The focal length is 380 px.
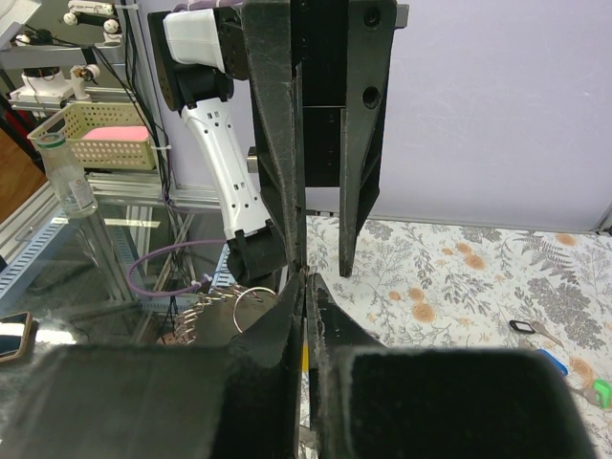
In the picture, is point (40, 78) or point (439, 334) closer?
point (439, 334)

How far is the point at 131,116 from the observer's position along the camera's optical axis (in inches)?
41.91

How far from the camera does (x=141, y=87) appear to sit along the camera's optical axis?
71.1 cm

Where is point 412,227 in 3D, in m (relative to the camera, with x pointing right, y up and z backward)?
(0.222, 0.014, -0.804)

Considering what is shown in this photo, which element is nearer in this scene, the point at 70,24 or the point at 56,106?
the point at 56,106

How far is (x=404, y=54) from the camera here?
26.06 inches

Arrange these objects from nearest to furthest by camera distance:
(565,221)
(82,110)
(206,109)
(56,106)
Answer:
(206,109), (565,221), (82,110), (56,106)

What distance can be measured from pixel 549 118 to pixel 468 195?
8.49 inches

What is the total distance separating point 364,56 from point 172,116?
2.263 feet

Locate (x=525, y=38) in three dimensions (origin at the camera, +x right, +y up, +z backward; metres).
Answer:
(0.370, 0.335, -0.634)

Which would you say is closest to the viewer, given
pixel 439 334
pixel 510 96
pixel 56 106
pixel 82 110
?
pixel 439 334

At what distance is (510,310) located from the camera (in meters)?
0.640

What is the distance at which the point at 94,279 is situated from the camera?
65.4cm

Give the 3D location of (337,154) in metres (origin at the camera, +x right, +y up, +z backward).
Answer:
(0.016, 0.045, -0.213)

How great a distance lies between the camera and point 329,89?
0.189 meters

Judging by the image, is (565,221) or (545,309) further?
(565,221)

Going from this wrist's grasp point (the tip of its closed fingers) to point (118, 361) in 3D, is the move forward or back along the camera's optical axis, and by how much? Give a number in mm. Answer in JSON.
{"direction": "back", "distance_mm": 116}

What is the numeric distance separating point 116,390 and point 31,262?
31.82 inches

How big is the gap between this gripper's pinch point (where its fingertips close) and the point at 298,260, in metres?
0.015

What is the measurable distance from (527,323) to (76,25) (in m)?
1.985

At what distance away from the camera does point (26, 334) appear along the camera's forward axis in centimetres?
54.7

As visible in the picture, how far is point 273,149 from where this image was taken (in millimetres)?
168

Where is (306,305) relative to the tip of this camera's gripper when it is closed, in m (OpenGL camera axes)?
(0.000, -0.003, 0.039)

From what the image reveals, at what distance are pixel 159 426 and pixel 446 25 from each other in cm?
74.5

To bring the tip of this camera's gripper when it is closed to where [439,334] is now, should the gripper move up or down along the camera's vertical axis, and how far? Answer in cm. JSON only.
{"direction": "down", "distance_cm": 14.2}

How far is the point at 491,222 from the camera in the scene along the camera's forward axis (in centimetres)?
89.1

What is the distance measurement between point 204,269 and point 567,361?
0.615m
